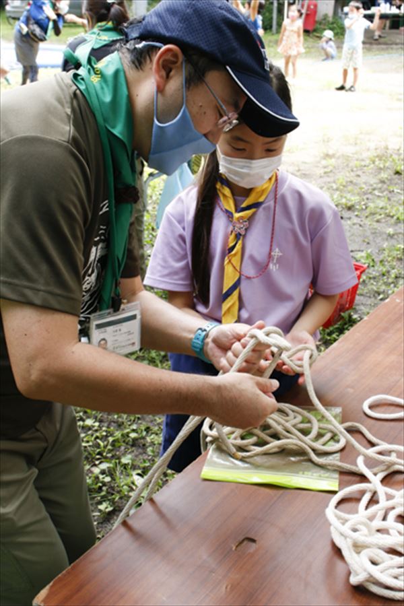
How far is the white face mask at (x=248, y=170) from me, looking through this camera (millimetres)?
Around 1680 millimetres.

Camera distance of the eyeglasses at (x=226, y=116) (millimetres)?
1367 millimetres.

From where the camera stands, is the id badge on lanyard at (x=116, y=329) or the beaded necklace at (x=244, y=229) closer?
The id badge on lanyard, I think.

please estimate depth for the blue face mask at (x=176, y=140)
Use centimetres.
It's about 136.5 centimetres away.

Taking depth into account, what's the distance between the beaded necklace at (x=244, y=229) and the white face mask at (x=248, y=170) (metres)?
My estimate is 0.101 metres.

